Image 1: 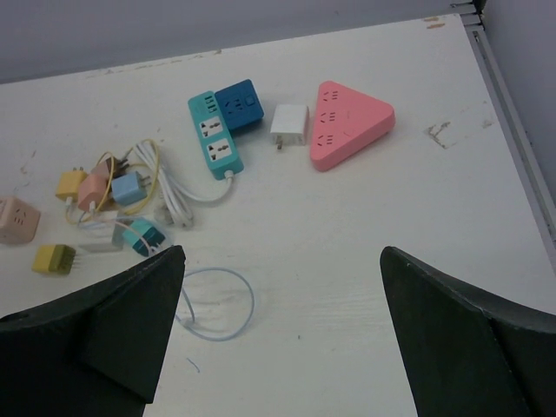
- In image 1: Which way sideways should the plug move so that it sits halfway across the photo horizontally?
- Right.
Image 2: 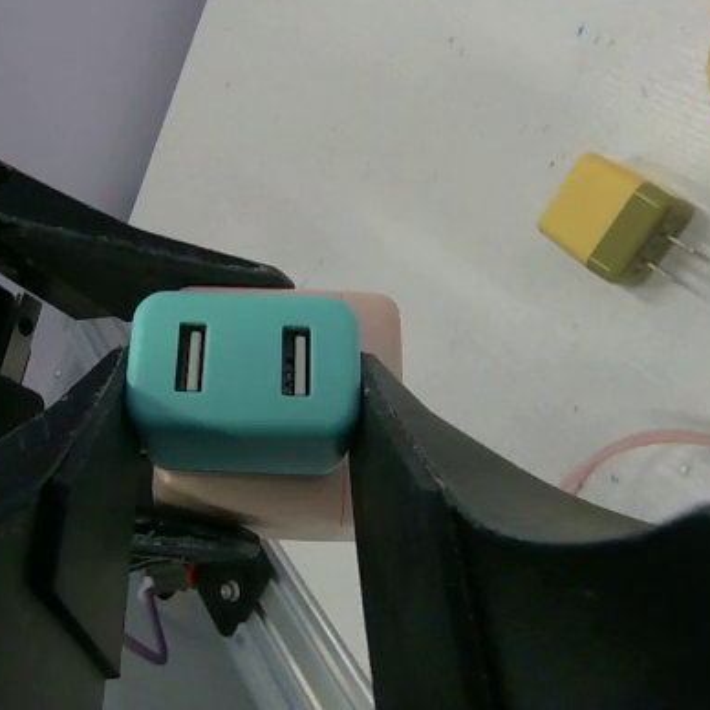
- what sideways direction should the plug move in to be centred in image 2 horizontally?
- Right.
